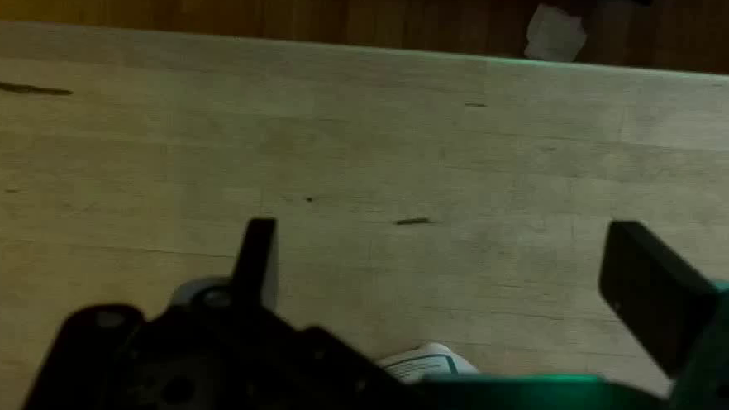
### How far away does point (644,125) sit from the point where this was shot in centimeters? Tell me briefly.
37.7 centimetres, roughly.

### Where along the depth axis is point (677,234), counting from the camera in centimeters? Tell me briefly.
39.5 centimetres from the camera.

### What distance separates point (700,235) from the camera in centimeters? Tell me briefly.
Depth: 39.6 centimetres.

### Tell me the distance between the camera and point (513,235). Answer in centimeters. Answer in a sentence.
That's 39.2 centimetres.

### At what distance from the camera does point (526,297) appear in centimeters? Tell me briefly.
Close to 40.3 centimetres.

